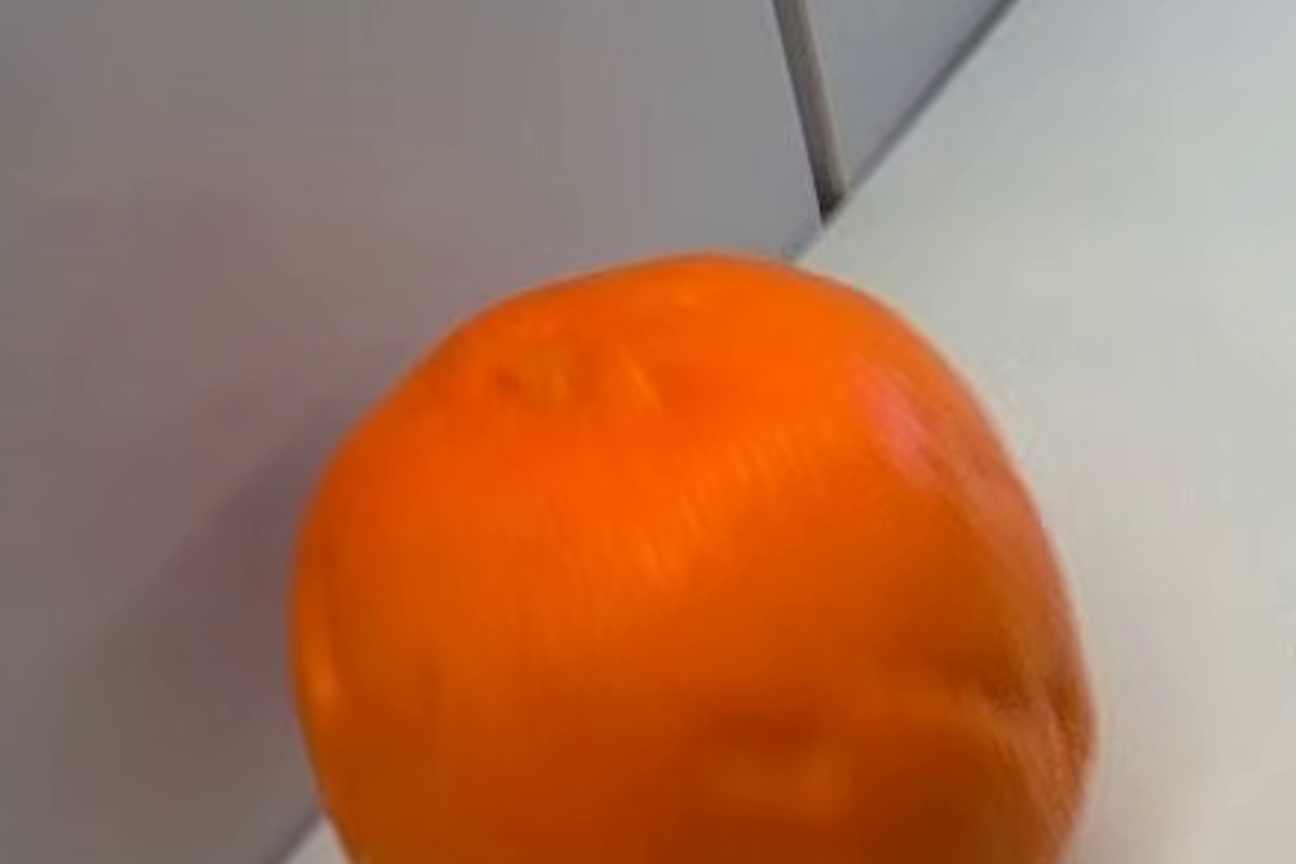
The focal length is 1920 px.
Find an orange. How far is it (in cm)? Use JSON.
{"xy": [690, 693], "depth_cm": 15.4}
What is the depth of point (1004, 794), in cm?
16.7
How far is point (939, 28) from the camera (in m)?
0.294
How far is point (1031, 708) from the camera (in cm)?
16.8
